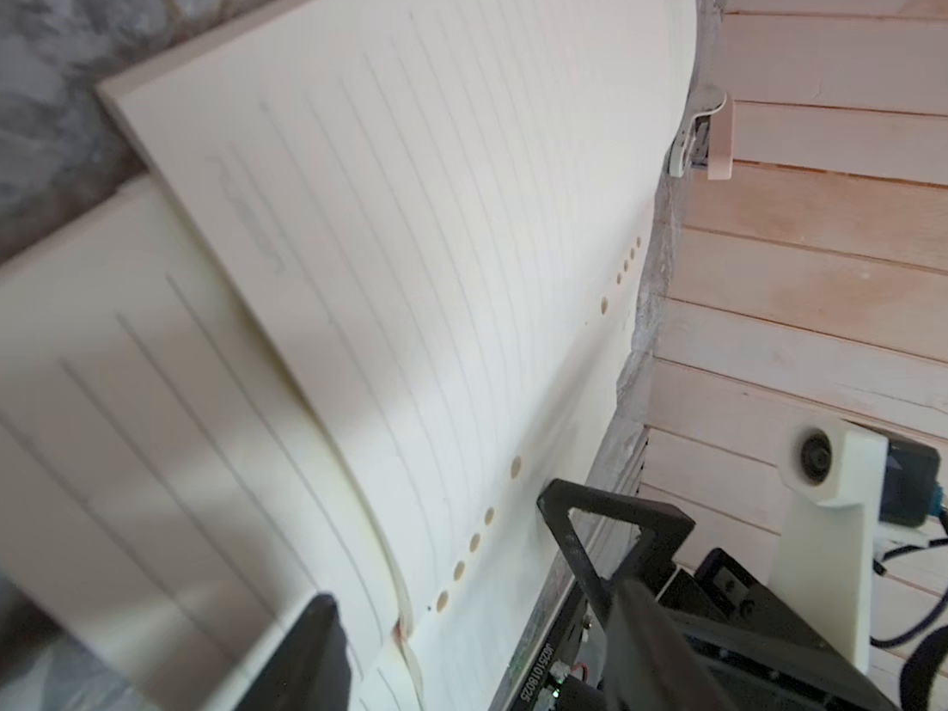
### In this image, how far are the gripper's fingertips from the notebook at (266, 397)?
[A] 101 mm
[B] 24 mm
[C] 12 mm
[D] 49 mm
D

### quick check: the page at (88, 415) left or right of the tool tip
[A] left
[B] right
A

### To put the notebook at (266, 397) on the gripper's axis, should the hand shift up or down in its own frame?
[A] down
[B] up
B

